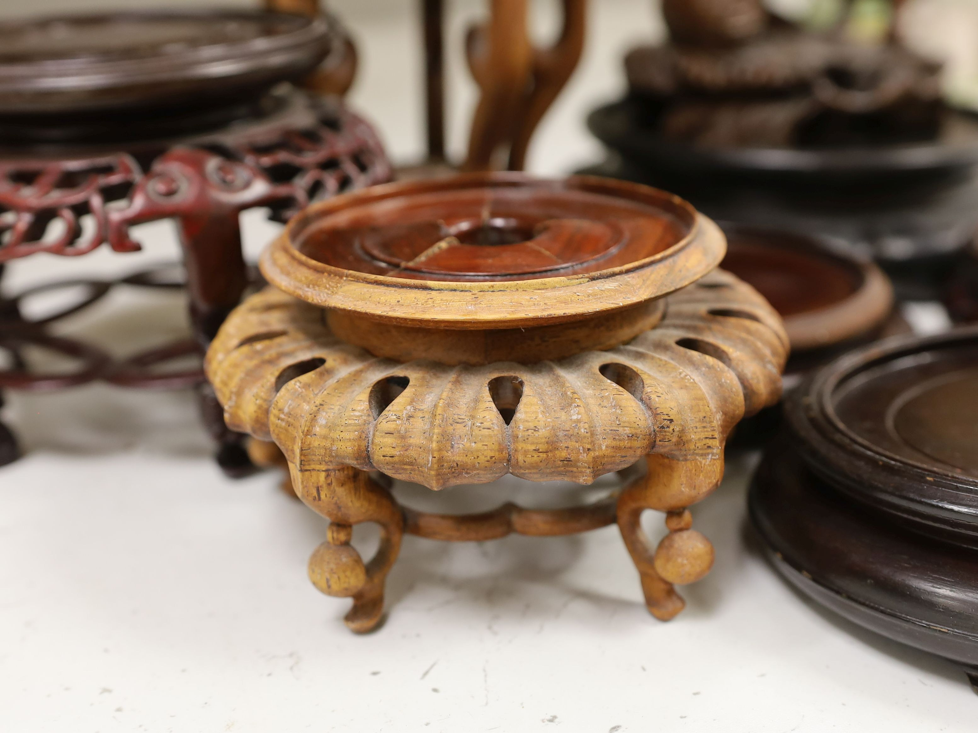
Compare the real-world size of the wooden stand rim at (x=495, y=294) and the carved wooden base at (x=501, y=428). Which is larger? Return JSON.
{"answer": "carved wooden base"}
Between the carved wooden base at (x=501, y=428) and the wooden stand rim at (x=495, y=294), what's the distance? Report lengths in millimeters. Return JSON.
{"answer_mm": 30}
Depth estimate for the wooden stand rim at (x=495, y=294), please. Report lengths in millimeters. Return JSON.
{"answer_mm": 329}
